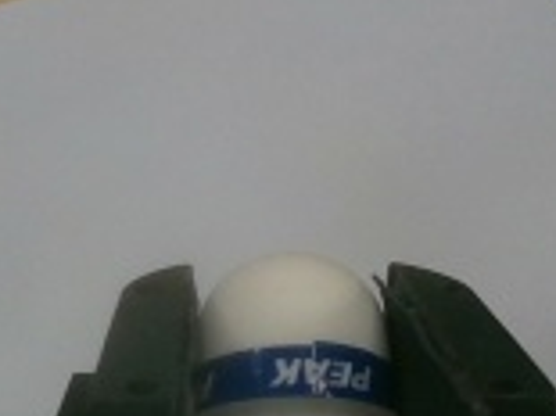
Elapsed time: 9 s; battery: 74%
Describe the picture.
Two dark gripper fingers sit on either side of a white, dome-ended object with a blue band reading PEAK upside down, against a plain grayish background.

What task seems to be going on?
Gripping a white, round-ended object

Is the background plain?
Yes, it's plain.

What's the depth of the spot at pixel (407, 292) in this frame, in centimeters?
Depth: 10.2 centimetres.

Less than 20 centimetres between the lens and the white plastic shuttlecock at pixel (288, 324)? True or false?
True

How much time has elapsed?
9 seconds have elapsed.

